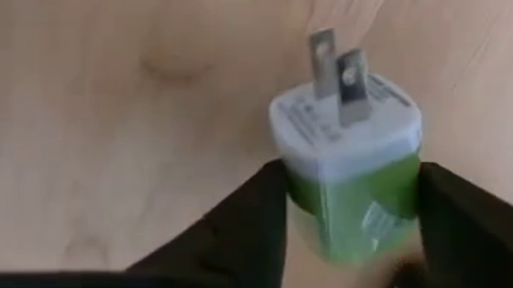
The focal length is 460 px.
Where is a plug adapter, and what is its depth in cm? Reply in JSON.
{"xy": [345, 171], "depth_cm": 8.8}
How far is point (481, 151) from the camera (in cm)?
14.5
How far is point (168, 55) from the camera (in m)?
0.093
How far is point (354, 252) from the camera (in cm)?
9.7
